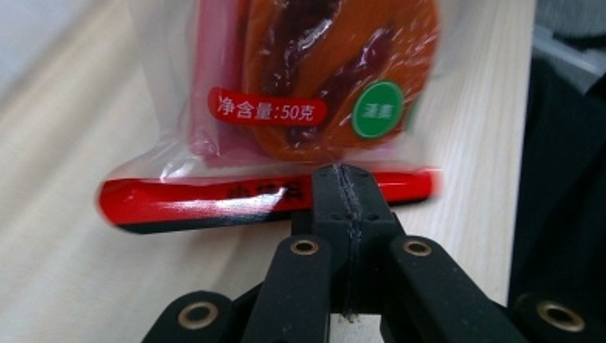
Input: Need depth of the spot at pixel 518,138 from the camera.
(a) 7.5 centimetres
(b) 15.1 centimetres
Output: (b) 15.1 centimetres
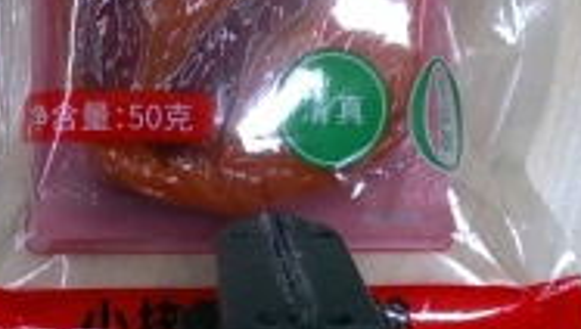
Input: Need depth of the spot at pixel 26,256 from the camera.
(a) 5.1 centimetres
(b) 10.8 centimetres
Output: (b) 10.8 centimetres
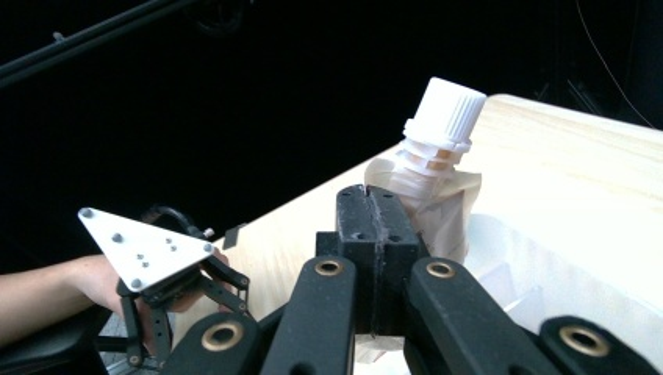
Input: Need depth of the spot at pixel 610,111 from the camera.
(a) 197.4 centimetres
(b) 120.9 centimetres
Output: (b) 120.9 centimetres
